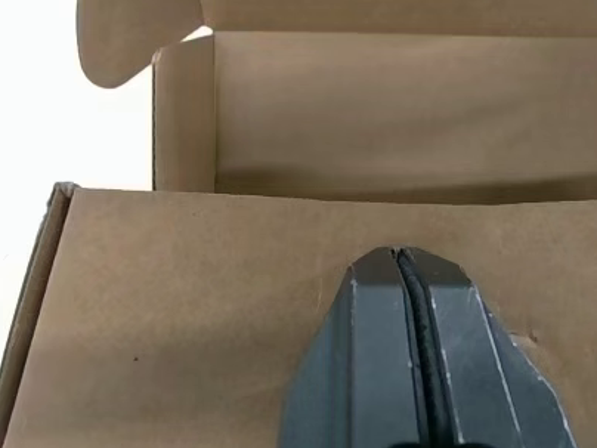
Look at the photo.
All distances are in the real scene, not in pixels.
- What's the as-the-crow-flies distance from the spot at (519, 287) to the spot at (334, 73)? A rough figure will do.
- 13 cm
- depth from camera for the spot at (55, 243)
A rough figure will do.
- 12 cm
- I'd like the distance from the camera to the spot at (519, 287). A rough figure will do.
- 10 cm
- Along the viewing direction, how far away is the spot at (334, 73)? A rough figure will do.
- 21 cm
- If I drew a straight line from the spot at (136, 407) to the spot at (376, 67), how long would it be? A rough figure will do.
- 15 cm
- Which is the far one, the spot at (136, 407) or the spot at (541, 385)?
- the spot at (136, 407)
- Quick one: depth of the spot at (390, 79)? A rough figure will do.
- 21 cm
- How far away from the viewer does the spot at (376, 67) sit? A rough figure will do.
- 21 cm
